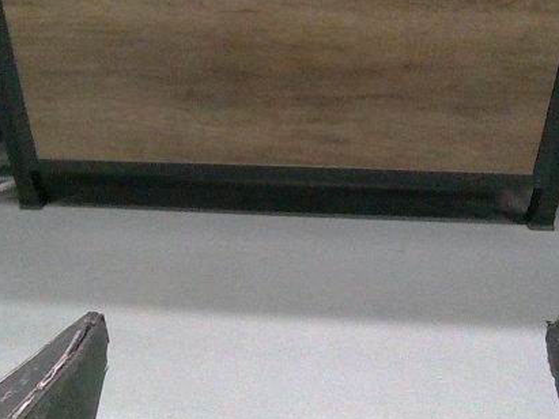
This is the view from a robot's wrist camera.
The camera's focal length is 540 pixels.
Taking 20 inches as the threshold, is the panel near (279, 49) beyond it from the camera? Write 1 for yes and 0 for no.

1

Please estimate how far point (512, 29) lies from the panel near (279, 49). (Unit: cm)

39.0 centimeters

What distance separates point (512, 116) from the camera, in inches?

38.4 inches

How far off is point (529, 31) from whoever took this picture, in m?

0.898 meters

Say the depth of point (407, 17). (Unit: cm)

90.1 centimeters

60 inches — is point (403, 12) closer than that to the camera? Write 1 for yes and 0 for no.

1

